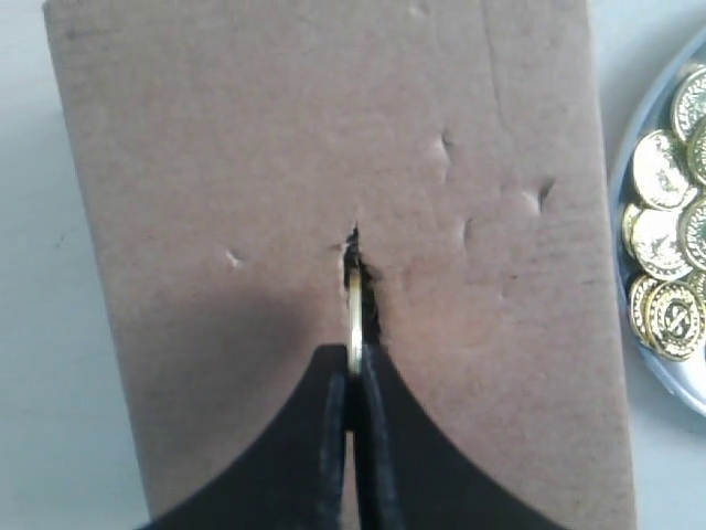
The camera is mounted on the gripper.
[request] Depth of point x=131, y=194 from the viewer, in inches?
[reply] Approximately 5.5 inches
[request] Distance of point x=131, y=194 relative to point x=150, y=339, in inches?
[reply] Approximately 1.5 inches
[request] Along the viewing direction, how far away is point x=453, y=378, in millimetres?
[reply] Approximately 144 millimetres
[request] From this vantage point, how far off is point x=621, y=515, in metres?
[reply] Approximately 0.147 metres
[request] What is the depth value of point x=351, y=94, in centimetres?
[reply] Approximately 13.6 centimetres
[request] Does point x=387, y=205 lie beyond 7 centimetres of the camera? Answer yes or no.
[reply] Yes
